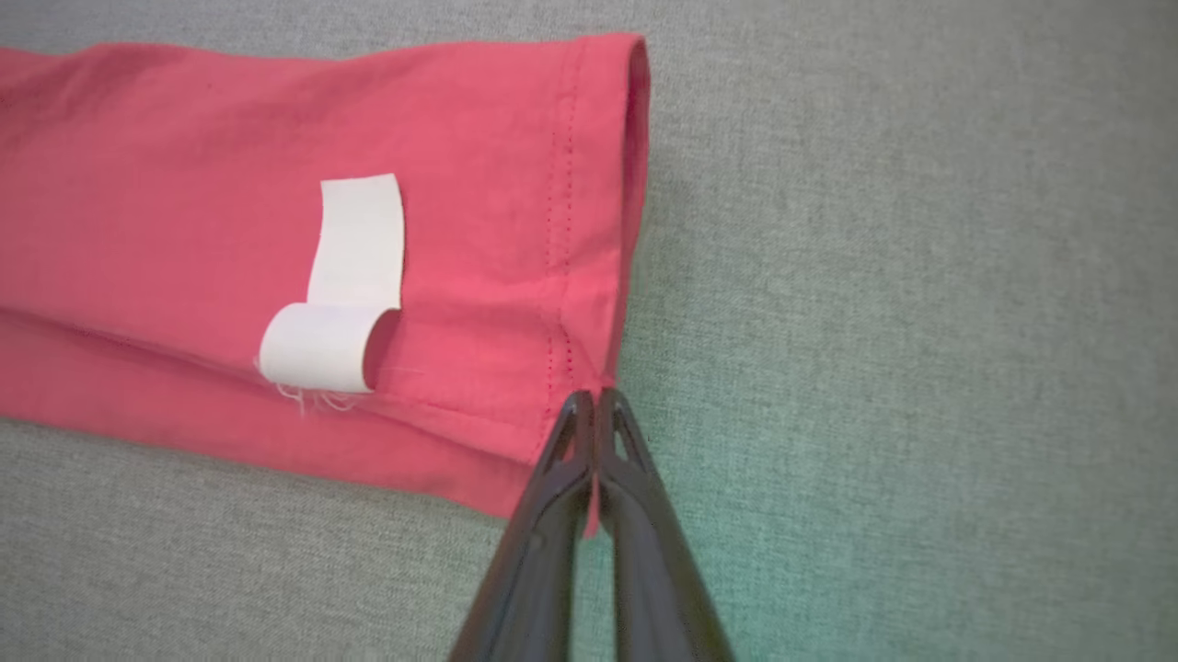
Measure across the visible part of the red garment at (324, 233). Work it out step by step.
True size ≈ 12.6 cm
Edge pixels: (324, 62), (324, 476)
Apparent size = 476 - 62 = 414 px
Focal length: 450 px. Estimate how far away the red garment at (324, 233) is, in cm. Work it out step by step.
Distance = focal length × true size / apparent size = 450 × 12.6 / 414 = 13.7 cm
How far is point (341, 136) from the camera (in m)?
0.137
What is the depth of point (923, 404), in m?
0.127
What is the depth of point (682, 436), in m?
0.126
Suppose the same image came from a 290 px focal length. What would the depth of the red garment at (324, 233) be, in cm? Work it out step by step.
Distance = focal length × true size / apparent size = 290 × 12.6 / 414 = 8.8 cm
